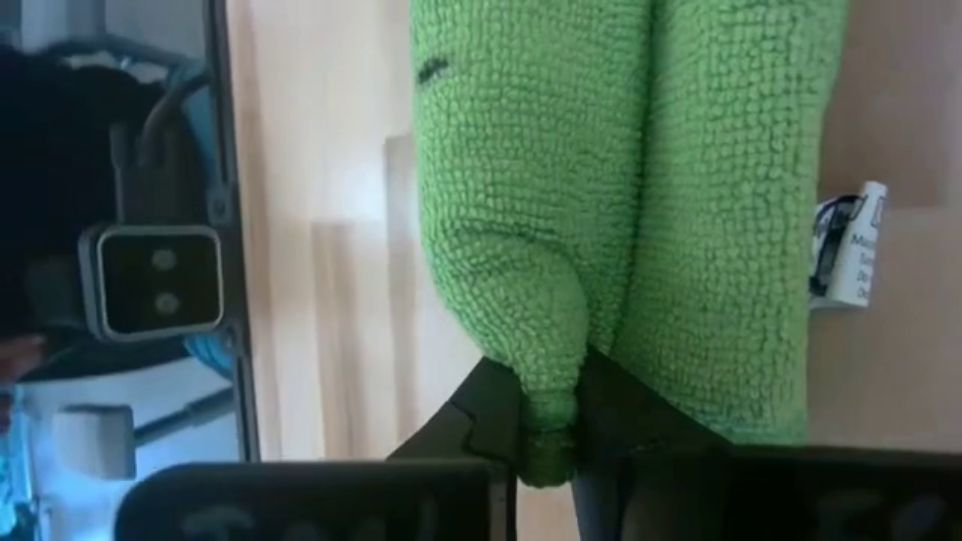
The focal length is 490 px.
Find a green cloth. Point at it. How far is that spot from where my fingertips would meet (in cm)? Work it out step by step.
Where the fingertips would meet: pixel (530, 356), depth ~ 10.9 cm
Green cloth: pixel (620, 113), depth ~ 9.2 cm
Ahead = object depth - fingertip depth = 9.2 - 10.9 = -1.7 cm
Right of the fingertips ~ 1.5 cm
Down from the fingertips ~ -4.8 cm
Total distance = sqrt(ahead**2 + right**2 + down**2) = sqrt((-1.7)**2 + 1.5**2 + (-4.8)**2) = 5.3 cm
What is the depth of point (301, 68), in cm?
17.7
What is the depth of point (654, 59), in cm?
9.1
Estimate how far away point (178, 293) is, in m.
0.21
